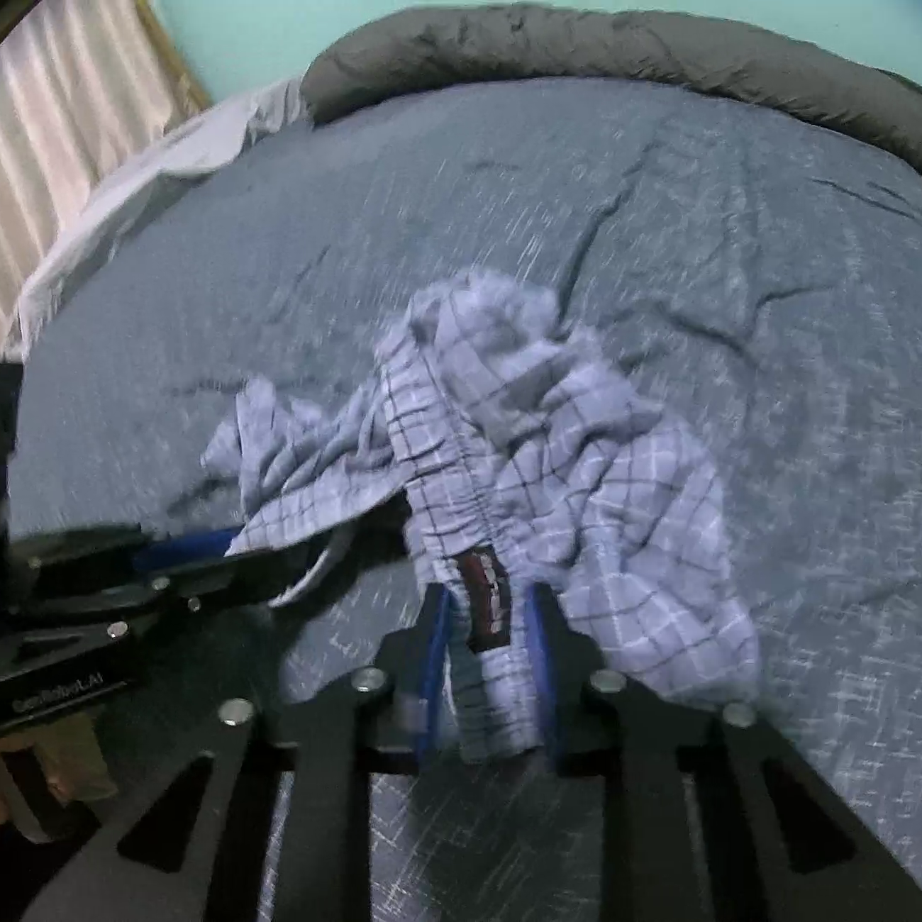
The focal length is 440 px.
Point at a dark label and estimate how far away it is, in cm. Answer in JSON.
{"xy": [481, 571], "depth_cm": 11.6}
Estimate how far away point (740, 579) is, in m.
0.135
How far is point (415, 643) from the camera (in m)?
0.090
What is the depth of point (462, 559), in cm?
11.7
